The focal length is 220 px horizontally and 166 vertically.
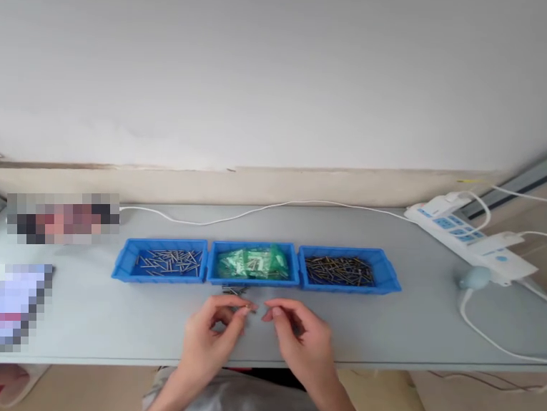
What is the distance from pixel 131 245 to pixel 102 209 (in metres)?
0.126

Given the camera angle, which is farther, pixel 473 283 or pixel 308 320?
pixel 473 283

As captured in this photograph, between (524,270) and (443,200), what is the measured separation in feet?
0.677

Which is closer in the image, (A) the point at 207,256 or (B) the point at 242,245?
(A) the point at 207,256

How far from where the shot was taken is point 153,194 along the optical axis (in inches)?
17.72

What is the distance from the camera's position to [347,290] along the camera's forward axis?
0.373 metres

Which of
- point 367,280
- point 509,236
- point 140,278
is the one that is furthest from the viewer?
point 509,236

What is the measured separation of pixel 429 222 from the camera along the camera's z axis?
0.545 m

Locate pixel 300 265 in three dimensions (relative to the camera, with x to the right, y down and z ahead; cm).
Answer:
(4.3, 13.2, 36.8)

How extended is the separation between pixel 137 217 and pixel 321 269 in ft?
1.330

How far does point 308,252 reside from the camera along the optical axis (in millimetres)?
410

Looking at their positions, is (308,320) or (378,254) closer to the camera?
(308,320)

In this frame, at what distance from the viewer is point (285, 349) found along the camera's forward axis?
0.837 feet

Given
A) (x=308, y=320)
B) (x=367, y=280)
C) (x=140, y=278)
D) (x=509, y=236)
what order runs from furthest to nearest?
1. (x=509, y=236)
2. (x=367, y=280)
3. (x=140, y=278)
4. (x=308, y=320)

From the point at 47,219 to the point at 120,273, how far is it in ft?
0.633

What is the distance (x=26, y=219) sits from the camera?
1.038 ft

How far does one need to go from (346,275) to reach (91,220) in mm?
498

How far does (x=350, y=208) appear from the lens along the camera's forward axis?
57.3 centimetres

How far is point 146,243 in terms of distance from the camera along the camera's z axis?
37.7 centimetres

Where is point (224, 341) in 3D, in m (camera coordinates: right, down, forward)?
(-0.059, 0.221, 0.245)

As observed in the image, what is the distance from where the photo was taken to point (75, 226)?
0.363m

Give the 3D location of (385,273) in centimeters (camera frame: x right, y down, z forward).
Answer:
(18.4, 15.3, 39.8)

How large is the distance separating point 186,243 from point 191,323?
19.4 cm
